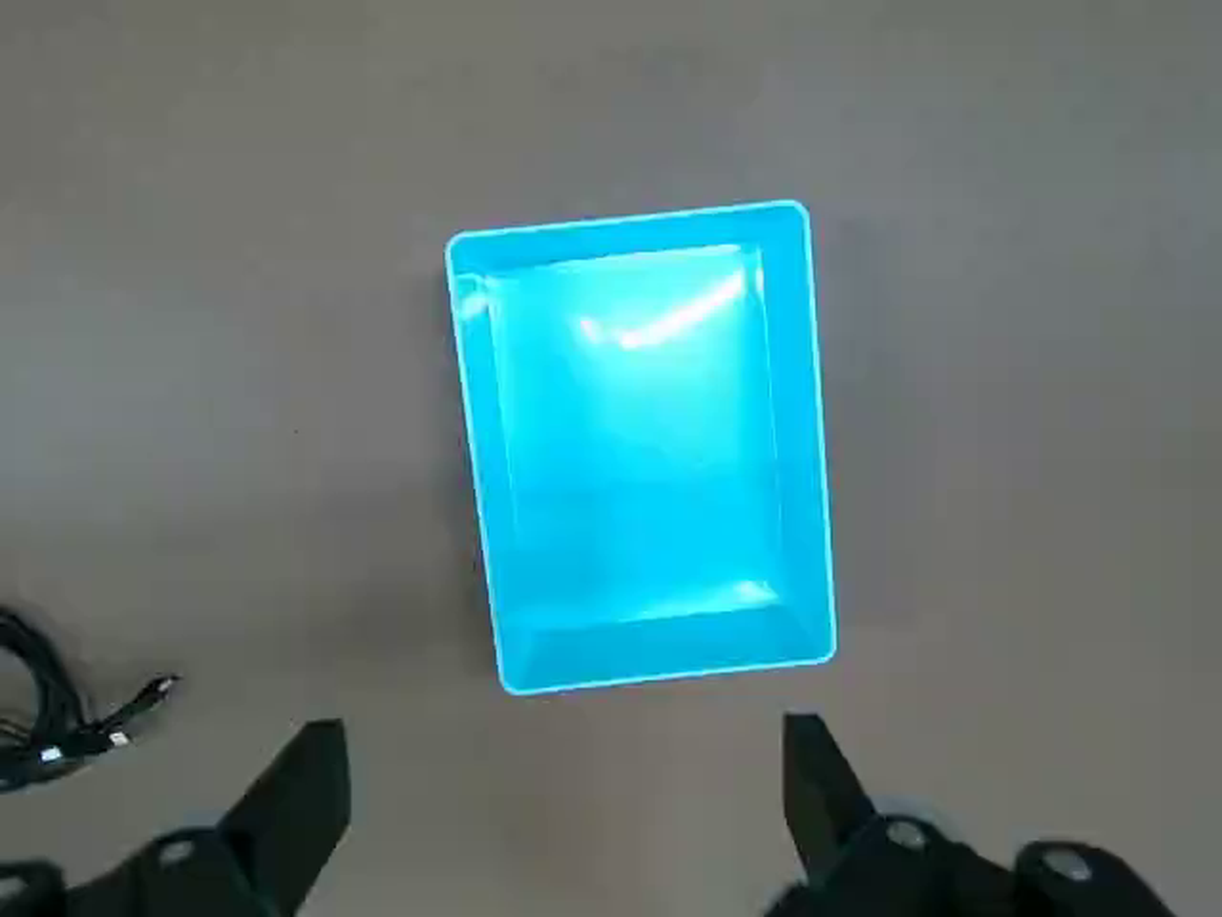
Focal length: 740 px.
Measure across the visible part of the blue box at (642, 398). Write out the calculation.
True size ≈ 32.2 cm
Edges: (625, 218), (670, 678)
Size in pixels = √((670 - 625)² + (678 - 218)²) = 462 px
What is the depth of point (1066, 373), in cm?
60.2
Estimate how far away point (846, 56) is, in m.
0.568
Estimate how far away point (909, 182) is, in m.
0.580
